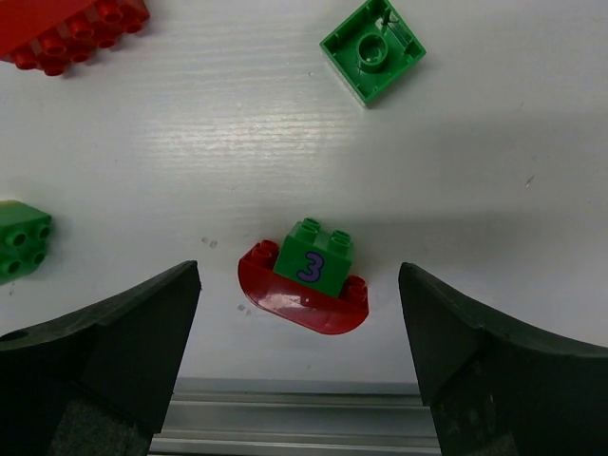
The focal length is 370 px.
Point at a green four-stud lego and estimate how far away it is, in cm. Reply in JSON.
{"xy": [24, 225], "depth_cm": 19.4}
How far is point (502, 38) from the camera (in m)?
0.17
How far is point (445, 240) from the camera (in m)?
0.19
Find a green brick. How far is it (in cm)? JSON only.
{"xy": [315, 256], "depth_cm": 16.4}
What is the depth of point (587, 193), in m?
0.17
